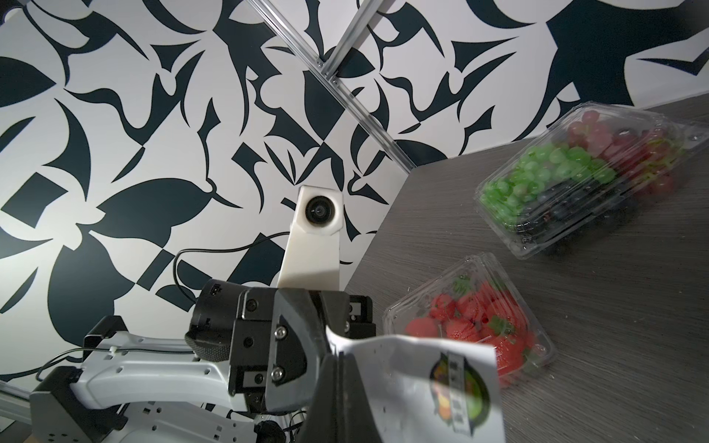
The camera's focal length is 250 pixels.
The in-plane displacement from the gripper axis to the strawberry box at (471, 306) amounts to 17.8 cm right and 16.1 cm down.
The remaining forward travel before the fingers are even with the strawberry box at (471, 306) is 19.8 cm.
